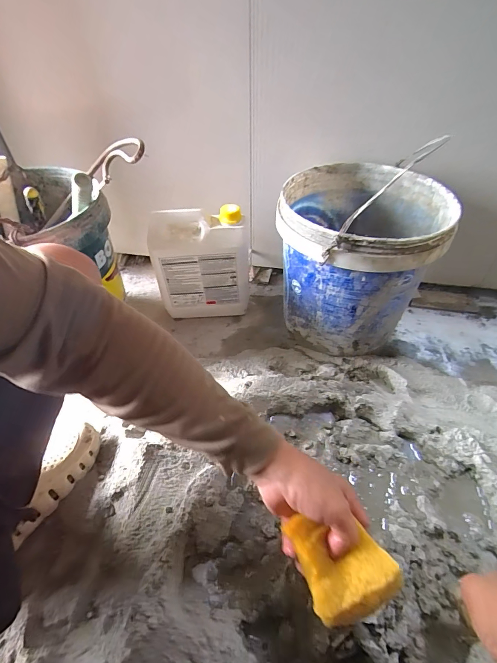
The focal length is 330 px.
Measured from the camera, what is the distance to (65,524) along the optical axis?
499mm

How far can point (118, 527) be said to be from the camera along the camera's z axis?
47.6cm

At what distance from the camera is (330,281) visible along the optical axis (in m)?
0.574

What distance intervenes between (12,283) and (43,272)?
2.5 cm

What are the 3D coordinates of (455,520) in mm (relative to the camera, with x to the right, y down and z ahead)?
(287, 261, 461)

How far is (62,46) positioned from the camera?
27.07 inches

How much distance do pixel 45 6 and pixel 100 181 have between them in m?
0.370

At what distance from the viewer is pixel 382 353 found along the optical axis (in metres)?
0.748

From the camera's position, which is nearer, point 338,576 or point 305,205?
point 338,576

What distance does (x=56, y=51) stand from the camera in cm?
70.0

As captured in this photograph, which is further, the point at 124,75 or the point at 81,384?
the point at 124,75

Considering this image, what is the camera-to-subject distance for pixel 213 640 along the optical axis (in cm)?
36.6

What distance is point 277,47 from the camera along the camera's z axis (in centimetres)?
51.7

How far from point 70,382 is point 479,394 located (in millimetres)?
694

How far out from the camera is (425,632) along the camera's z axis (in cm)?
37.7

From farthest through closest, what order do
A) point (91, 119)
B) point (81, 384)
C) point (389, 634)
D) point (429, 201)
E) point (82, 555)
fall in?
point (91, 119)
point (429, 201)
point (82, 555)
point (389, 634)
point (81, 384)

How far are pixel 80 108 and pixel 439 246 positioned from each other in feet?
2.781

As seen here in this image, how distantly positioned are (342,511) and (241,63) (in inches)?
26.86

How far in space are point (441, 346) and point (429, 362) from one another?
0.209 ft

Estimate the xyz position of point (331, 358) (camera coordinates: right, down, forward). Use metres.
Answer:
(0.180, 0.057, 0.716)

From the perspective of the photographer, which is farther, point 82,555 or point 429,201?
point 429,201

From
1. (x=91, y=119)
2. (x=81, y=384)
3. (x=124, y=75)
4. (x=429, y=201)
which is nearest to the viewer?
(x=81, y=384)

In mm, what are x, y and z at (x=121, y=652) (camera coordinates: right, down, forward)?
(-152, 386, 400)
